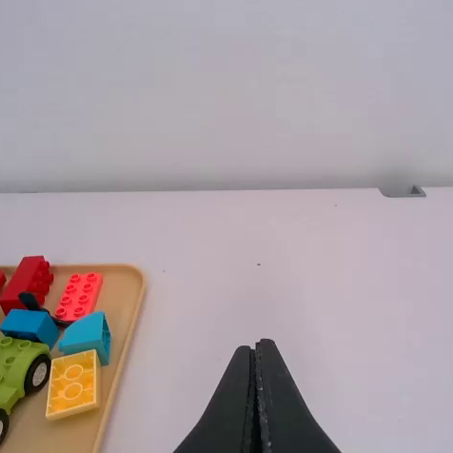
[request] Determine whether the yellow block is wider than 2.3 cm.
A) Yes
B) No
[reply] A) Yes
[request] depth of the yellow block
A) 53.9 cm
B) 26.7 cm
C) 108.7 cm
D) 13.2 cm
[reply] B) 26.7 cm
